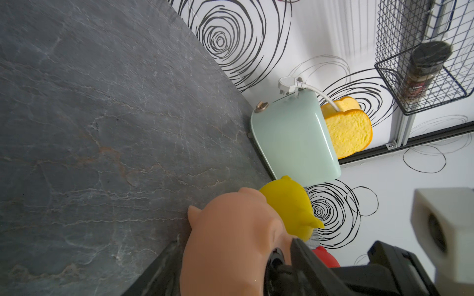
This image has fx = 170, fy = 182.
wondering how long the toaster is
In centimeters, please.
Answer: 21.9 cm.
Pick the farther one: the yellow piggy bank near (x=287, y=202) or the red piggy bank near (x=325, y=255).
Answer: The red piggy bank.
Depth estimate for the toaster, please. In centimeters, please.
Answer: 36.7 cm.
